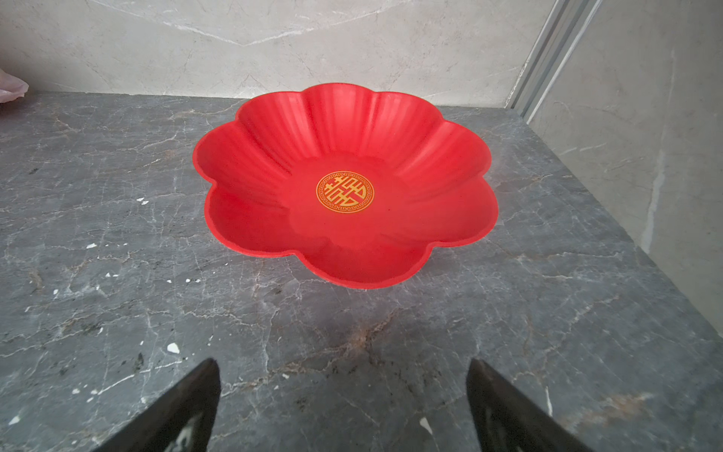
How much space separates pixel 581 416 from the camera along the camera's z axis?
0.15 metres

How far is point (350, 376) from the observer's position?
0.16m

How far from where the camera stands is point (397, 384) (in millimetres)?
156

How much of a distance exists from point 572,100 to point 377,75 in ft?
0.92

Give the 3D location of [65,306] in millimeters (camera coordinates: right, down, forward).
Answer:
(-197, 53, 176)

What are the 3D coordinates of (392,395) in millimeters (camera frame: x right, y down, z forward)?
(28, 96, 152)

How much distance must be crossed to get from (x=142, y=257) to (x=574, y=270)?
36.0 cm

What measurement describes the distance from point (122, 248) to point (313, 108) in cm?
22.6

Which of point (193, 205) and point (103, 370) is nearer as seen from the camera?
point (103, 370)

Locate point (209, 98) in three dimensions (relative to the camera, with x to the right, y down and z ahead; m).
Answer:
(-0.203, -0.176, 0.375)

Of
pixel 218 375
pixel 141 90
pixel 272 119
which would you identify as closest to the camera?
pixel 218 375

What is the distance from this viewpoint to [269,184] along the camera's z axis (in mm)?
257

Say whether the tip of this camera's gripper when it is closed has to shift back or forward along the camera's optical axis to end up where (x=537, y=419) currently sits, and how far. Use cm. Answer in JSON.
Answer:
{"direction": "back", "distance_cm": 3.1}

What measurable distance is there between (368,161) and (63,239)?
289 millimetres

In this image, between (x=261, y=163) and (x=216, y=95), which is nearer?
(x=261, y=163)

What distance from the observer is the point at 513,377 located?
16.2 cm

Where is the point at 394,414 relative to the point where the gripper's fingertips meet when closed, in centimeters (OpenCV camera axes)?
(2.8, 5.2, 5.2)

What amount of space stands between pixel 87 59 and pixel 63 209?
10.95 inches

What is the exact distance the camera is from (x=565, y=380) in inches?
6.38

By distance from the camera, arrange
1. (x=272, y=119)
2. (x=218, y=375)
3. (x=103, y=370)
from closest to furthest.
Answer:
(x=218, y=375), (x=103, y=370), (x=272, y=119)

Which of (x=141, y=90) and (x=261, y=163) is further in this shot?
(x=141, y=90)

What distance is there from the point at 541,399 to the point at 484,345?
0.04 meters

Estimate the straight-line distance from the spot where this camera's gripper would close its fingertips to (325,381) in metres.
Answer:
0.07

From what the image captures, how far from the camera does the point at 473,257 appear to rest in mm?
220

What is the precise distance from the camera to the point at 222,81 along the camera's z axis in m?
0.39

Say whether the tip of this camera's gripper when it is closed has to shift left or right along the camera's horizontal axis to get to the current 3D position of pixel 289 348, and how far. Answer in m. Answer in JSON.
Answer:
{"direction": "left", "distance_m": 0.037}

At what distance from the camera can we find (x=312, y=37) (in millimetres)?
362
